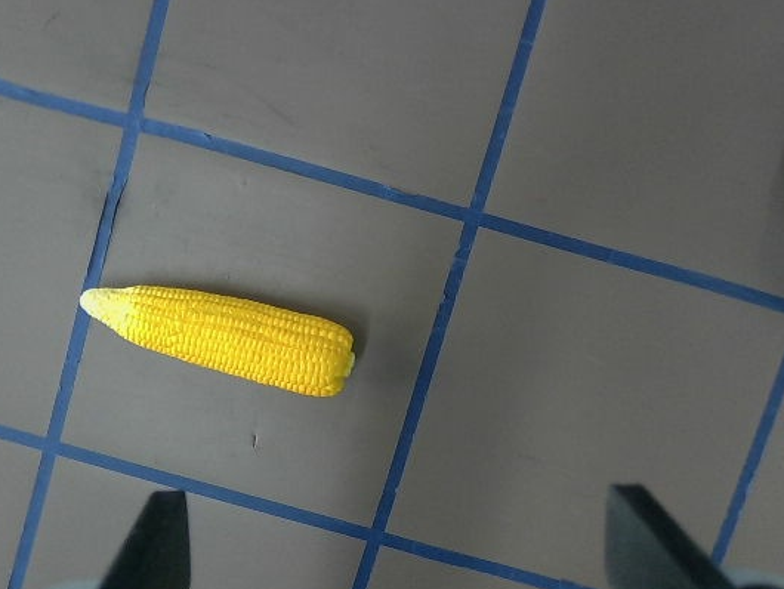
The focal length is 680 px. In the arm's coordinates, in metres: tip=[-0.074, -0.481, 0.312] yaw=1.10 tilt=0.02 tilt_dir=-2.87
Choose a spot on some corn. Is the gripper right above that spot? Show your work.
Corn: pixel (272, 345)
Where the gripper would land: (362, 299)
Gap right in the image: about -0.057 m
Gap up in the image: about -0.022 m
Image right, in the arm's axes = (cos(yaw), sin(yaw)) = (cos(1.10), sin(1.10)) = (0.454, 0.891)
Image up, in the arm's axes = (-sin(yaw), cos(yaw)) = (-0.891, 0.454)
Move = gap right * image right + gap up * image up = -0.057 * (0.454, 0.891) + (-0.022) * (-0.891, 0.454) = (-0.006, -0.061) m
New position = tip + move = (-0.074, -0.481) + (-0.006, -0.061) = (-0.080, -0.542) m
Length of the move = sqrt((-0.006)^2 + (-0.061)^2) = 0.061 m
Lined up (within 0.02 m)? 0.061 >= 0.02, so no
